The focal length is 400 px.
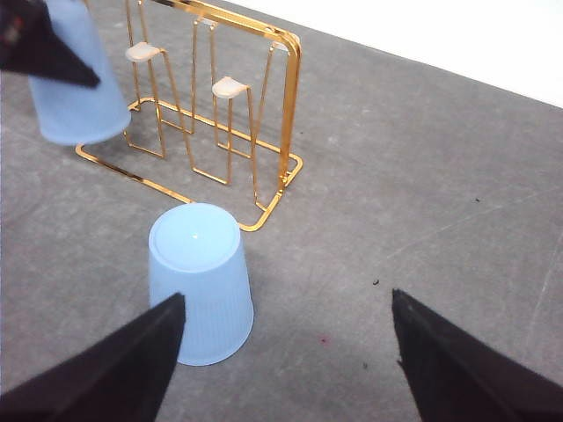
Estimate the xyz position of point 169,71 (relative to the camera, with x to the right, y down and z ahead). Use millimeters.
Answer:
(-118, -137, 396)

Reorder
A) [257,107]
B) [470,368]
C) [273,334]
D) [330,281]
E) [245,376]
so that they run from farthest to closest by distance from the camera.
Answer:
[257,107] → [330,281] → [273,334] → [245,376] → [470,368]

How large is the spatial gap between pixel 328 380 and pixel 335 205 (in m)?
0.18

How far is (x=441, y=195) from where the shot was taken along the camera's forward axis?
1.508 feet

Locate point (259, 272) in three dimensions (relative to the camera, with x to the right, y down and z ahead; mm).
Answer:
(-27, 58, 364)

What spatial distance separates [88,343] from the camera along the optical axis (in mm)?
305

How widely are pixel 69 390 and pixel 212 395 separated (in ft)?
0.79

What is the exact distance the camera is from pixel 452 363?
0.09 m

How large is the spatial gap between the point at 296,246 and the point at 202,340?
14.0cm

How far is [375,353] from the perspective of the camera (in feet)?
1.07

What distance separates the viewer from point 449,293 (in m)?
0.37

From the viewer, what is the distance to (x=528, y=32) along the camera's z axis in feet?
1.89

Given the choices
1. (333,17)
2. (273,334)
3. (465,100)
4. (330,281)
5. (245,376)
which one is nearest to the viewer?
(245,376)

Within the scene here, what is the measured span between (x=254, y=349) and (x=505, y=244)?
0.28 metres

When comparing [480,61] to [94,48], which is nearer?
[94,48]

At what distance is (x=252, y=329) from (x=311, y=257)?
0.301 feet

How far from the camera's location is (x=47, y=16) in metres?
0.31

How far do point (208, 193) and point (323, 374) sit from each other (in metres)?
0.21

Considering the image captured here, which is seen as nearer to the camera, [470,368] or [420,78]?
[470,368]

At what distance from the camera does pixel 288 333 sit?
1.079 feet

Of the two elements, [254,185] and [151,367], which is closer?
[151,367]

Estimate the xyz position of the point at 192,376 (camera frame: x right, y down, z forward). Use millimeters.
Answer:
(-72, 124, 298)

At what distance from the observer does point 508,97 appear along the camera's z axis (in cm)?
62.7
